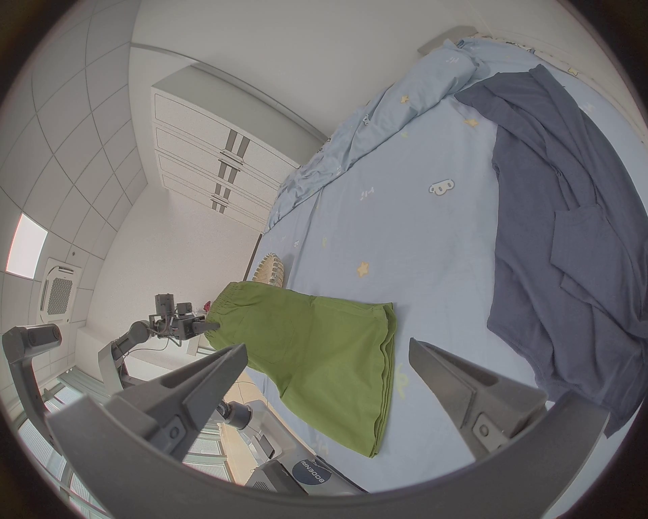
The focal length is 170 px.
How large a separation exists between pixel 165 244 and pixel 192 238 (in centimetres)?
53.7

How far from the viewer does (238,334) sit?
1.256ft

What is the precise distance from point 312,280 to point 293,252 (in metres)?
0.26

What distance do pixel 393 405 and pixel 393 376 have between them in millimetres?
46

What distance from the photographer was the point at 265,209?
2.07m

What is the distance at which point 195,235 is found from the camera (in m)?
2.79

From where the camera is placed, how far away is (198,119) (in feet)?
3.20

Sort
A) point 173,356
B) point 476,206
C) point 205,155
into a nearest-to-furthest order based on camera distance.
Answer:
point 476,206 → point 205,155 → point 173,356

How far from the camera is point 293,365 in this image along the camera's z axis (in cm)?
38.3

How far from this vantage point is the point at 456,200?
0.834 feet

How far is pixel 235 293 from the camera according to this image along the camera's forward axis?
434 mm

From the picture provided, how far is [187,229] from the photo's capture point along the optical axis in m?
2.73

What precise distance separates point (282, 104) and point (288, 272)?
5.249 ft

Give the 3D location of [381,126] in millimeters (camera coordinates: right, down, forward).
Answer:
(204, -464, 502)

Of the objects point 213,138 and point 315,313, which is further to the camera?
point 213,138

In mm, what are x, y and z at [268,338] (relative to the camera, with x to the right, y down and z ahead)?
(-134, 188, 393)

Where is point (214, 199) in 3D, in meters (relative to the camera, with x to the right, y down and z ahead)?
(-1.441, -0.801, 2.014)

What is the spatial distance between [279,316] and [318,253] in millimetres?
240

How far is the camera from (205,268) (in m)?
2.90

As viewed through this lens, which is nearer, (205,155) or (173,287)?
(205,155)

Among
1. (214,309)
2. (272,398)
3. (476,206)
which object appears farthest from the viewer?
(272,398)

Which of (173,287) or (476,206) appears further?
(173,287)

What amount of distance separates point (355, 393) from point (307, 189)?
0.89 metres
